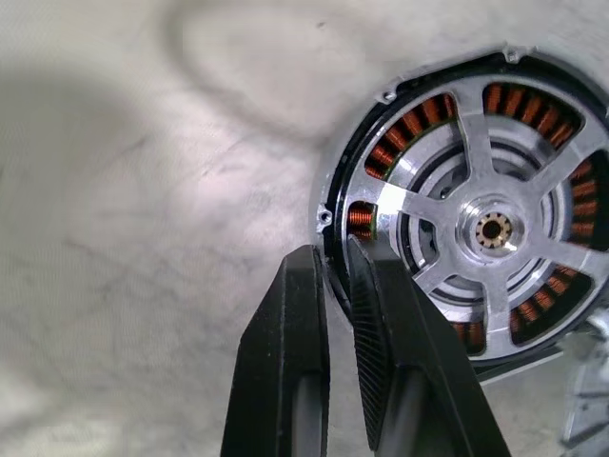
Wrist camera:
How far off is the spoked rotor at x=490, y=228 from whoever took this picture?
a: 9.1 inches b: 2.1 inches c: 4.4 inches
c
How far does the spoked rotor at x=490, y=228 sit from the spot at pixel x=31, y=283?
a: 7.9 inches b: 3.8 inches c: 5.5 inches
c
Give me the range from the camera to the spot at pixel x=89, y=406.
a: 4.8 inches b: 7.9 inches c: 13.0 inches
a
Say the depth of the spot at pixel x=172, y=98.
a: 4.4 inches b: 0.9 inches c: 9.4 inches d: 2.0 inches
a
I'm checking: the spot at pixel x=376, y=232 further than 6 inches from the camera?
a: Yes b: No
b
